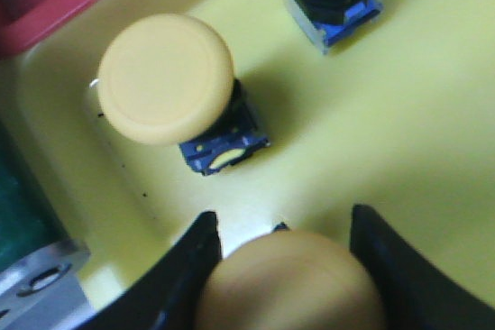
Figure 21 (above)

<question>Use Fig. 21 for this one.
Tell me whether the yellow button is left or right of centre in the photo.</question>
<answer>left</answer>
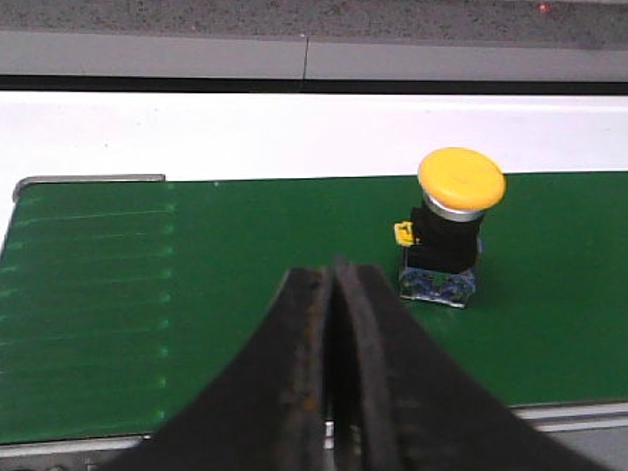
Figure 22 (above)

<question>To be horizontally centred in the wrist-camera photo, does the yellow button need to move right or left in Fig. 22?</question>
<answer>left</answer>
